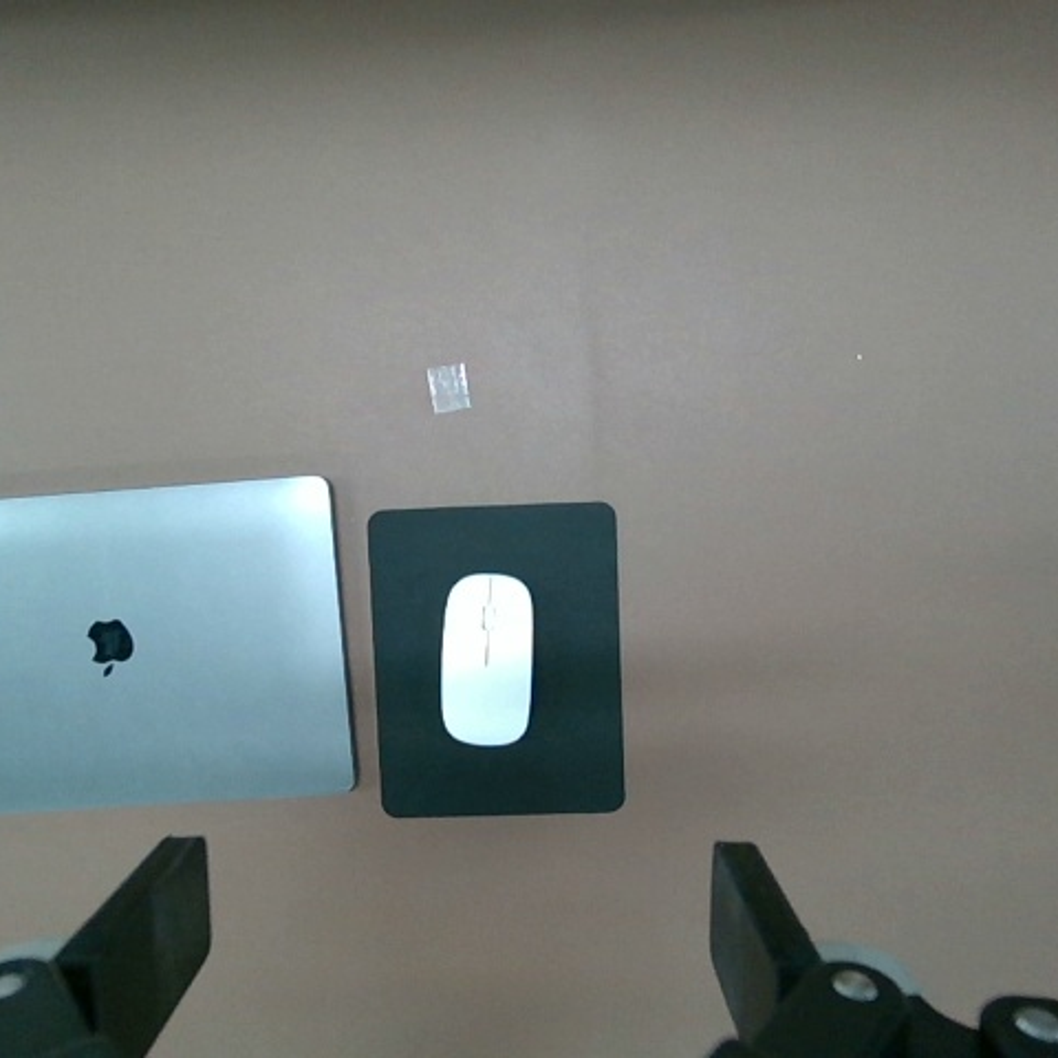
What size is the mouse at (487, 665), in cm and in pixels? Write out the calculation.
True size ≈ 11.0 cm
Endpoints: (487, 574), (487, 746)
Size in pixels = 746 - 574 = 172 px
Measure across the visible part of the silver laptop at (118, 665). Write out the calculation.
True size ≈ 20.9 cm
Endpoints: (105, 491), (129, 803)
Size in pixels = √((129 - 105)² + (803 - 491)²) = 313 px
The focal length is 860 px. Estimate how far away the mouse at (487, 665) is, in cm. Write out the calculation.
Depth = focal length · true size / size in pixels = 860 · 11.0 / 172 = 55.0 cm
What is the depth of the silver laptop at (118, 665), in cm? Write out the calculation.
Depth = focal length · true size / size in pixels = 860 · 20.9 / 313 = 57.4 cm
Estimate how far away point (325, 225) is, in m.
0.548
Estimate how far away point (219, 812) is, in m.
0.575
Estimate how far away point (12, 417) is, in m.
0.562
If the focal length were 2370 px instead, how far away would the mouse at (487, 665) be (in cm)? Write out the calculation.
Depth = focal length · true size / size in pixels = 2370 · 11.0 / 172 = 151.6 cm
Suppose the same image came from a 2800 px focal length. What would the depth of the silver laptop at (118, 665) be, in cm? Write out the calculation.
Depth = focal length · true size / size in pixels = 2800 · 20.9 / 313 = 187.0 cm
